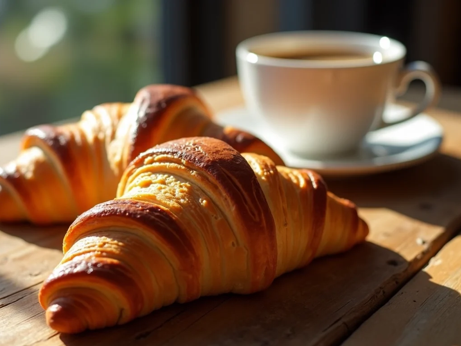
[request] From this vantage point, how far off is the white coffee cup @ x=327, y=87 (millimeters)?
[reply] 568
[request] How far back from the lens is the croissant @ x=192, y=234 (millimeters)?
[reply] 428
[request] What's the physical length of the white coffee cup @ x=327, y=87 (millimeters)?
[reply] 119
